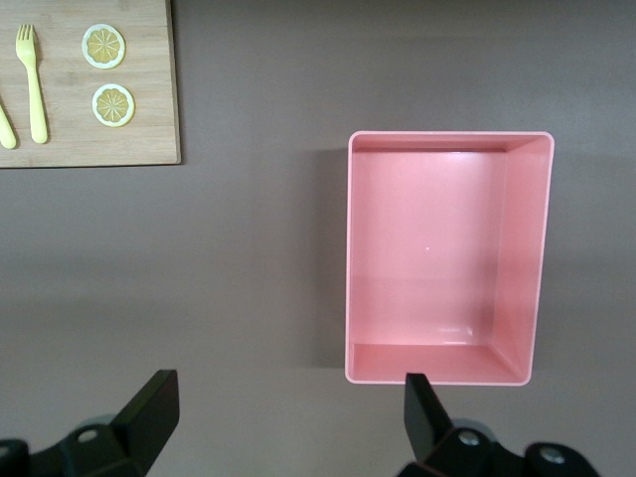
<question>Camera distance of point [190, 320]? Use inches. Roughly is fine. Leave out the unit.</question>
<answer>24</answer>
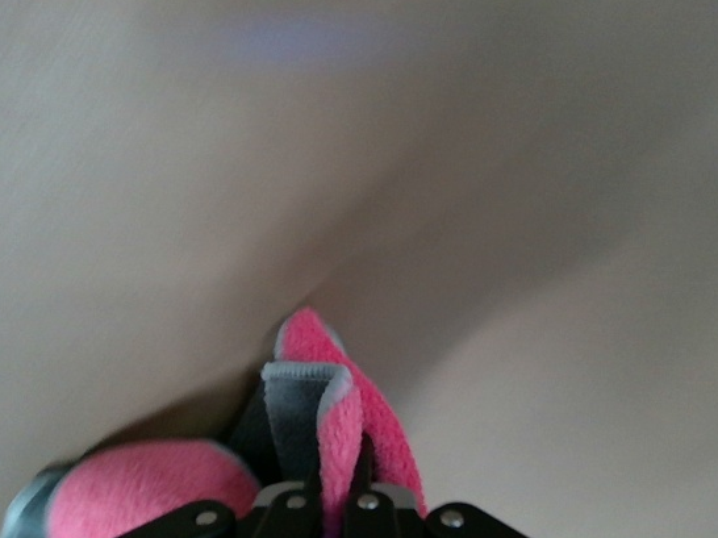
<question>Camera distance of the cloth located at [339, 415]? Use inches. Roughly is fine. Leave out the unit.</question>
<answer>6</answer>
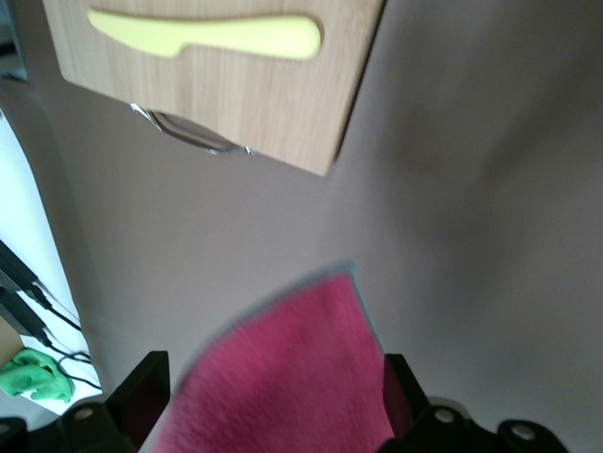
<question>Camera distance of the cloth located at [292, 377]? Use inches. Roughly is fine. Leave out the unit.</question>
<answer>6</answer>
